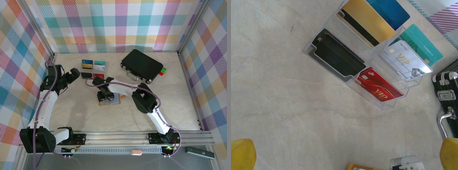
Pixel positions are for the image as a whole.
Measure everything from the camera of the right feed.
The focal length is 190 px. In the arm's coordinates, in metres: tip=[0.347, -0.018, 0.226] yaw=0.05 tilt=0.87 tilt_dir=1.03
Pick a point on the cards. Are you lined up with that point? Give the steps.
Cards: at (374, 8)
Where the gripper would land if lowered vertically: (266, 132)
Offset right in the picture: about 0.118 m
Offset up in the picture: about 0.182 m
Picture right, in the arm's axes = (cos(yaw), sin(yaw)) = (cos(0.05), sin(0.05)) = (0.999, 0.050)
Picture up, in the arm's axes = (-sin(yaw), cos(yaw)) = (-0.050, 0.999)
Move = offset right * picture right + offset up * picture up = 0.118 * (0.999, 0.050) + 0.182 * (-0.050, 0.999) = (0.109, 0.188) m
New position = tip + move = (0.347, -0.018) + (0.109, 0.188) = (0.456, 0.170) m
Distance to move = sqrt(0.109^2 + 0.188^2) = 0.217 m
Lined up (within 0.02 m)? 0.217 >= 0.02, so no
